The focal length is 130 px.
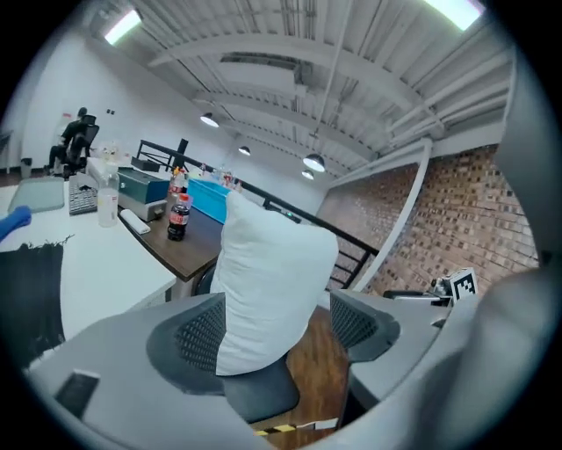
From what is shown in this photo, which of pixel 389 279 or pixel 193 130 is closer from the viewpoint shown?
pixel 389 279

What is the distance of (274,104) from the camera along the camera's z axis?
2.655 metres

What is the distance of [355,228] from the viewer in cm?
246.8

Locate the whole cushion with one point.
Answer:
(268, 282)

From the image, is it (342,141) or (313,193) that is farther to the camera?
(313,193)

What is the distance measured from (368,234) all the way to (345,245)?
0.685 metres

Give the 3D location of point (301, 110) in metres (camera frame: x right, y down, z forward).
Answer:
(0.466, -2.612, 2.514)

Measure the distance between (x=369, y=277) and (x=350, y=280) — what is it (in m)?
0.314

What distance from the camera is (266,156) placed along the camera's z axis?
17.320 feet

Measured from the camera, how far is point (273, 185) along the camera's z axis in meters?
5.462

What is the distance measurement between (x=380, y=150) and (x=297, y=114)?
2144mm

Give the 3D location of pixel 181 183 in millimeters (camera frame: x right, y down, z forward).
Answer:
(-672, -267, 749)

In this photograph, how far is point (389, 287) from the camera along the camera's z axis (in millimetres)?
1118

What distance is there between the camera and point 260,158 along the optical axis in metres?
5.332

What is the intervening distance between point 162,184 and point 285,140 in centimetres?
504.1

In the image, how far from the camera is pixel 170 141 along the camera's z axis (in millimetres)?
3089

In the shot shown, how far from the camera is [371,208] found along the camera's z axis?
2189 mm

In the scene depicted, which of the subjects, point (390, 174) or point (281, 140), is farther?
point (281, 140)
